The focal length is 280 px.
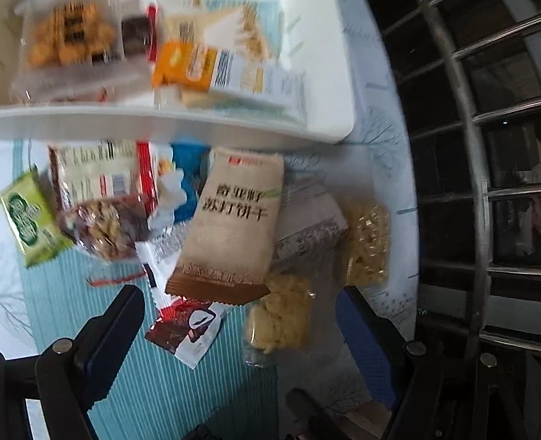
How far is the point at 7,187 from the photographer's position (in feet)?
0.501

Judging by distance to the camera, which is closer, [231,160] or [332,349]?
[231,160]

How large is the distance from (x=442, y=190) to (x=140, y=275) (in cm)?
48.6

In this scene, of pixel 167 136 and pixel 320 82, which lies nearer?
pixel 167 136

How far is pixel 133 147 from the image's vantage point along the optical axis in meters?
0.207

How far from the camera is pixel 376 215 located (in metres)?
0.287

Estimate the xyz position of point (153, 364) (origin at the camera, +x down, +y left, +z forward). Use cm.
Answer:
(13.5, 10.4, 22.0)

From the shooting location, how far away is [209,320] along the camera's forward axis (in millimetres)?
228

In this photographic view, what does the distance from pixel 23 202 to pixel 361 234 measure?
0.313 metres

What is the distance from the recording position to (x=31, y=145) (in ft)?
0.572

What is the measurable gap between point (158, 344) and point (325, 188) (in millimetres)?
204

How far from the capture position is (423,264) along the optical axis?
0.493 m

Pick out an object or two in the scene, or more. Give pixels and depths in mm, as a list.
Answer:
- red-and-white packet (188, 328): 223 mm
- green packet (29, 220): 163 mm
- tan cracker packet (234, 225): 193 mm
- white tray (147, 120): 153 mm

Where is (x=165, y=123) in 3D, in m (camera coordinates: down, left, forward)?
(-0.061, 0.065, 0.162)

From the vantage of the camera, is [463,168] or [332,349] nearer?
[332,349]

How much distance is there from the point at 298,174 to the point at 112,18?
232mm

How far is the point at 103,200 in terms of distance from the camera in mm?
180

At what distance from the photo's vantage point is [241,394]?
0.255m
